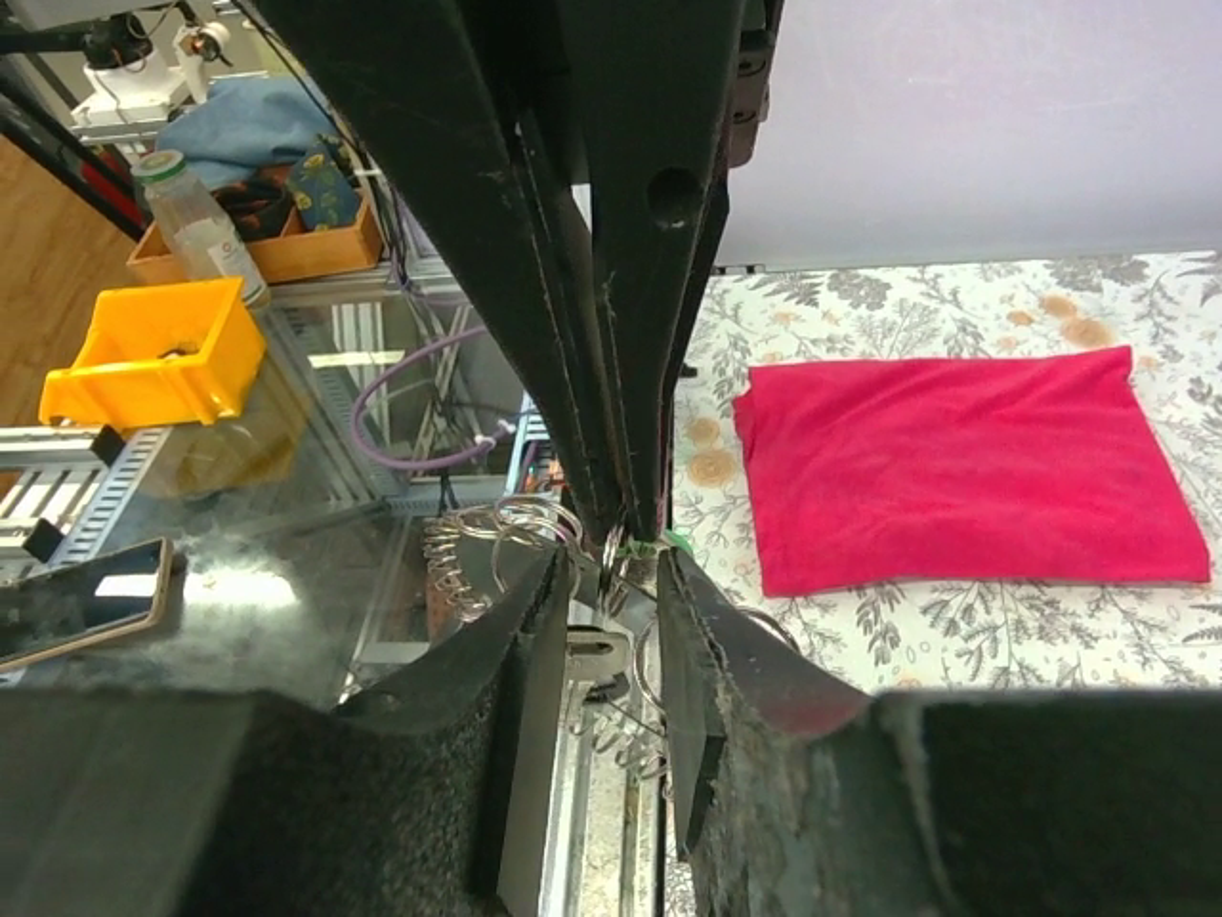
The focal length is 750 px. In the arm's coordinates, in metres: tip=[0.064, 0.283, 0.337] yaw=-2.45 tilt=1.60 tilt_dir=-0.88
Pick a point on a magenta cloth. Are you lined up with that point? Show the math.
Magenta cloth: pixel (898, 469)
Spot straight below the gripper: (622, 593)
Gap right in the image ≈ 0.167 m
Gap up in the image ≈ 0.277 m
Image right, in the arm's axes = (cos(yaw), sin(yaw)) = (cos(-2.45), sin(-2.45)) = (-0.770, -0.638)
Image up, in the arm's axes = (-sin(yaw), cos(yaw)) = (0.638, -0.770)
Move = gap right × image right + gap up × image up = 0.167 × (-0.770, -0.638) + 0.277 × (0.638, -0.770) = (0.048, -0.320) m
Target = tip + move = (0.064, 0.283) + (0.048, -0.320) = (0.112, -0.037) m
Distance to move = √(0.048² + (-0.320)²) = 0.324 m
Lined up (within 0.02 m)? 0.324 ≥ 0.02, so no
